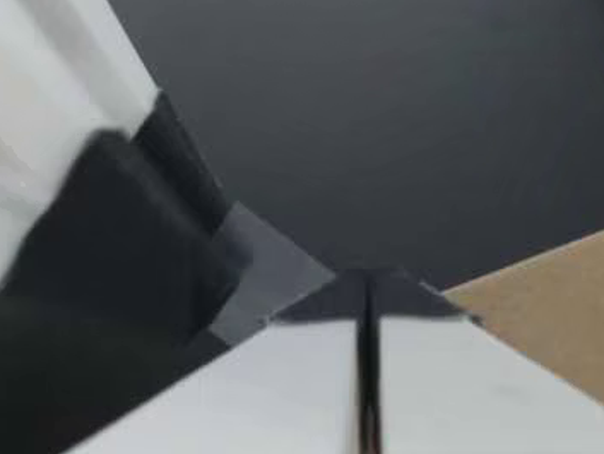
1. I want to know how far the spot at <139, 235> is from the camera. Reply in plain English.
The depth is 13.3 cm.
2. I want to know how far the spot at <288, 204> is from the camera. Reply in plain English.
The depth is 30.8 cm.
3. I want to know how far the spot at <23, 273> is from the camera. Reply in plain English.
The depth is 13.2 cm.
4. I want to know how far the spot at <553, 91> is from the camera. Reply in plain English.
The depth is 32.5 cm.
5. I want to know how far the spot at <551, 127> is from the camera. Reply in plain English.
The depth is 32.0 cm.
6. I want to know how far the spot at <43, 132> is from the camera. Reply in plain English.
The depth is 12.3 cm.
7. Tell me the distance between the camera and the spot at <498, 206>. Reply in plain English.
I'd say 30.9 cm.
8. Report the point-to-point distance between the spot at <23, 273> and the spot at <288, 204>. Reply in plain English.
17.9 cm or so.
